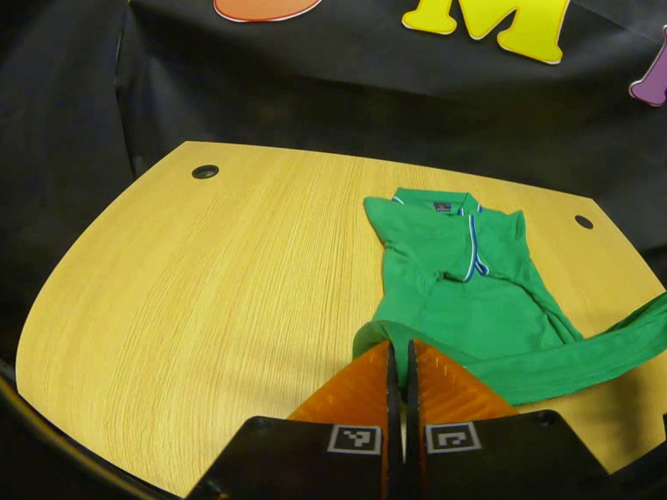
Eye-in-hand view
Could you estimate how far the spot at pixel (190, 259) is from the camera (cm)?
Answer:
Around 35.0 centimetres.
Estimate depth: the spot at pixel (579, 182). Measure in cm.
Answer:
About 47.9 centimetres.
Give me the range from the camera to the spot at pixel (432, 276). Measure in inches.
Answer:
About 12.9 inches from the camera.
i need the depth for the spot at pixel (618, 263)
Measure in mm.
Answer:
Its depth is about 340 millimetres.
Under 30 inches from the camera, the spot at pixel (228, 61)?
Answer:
yes
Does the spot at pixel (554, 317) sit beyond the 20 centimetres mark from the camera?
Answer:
yes
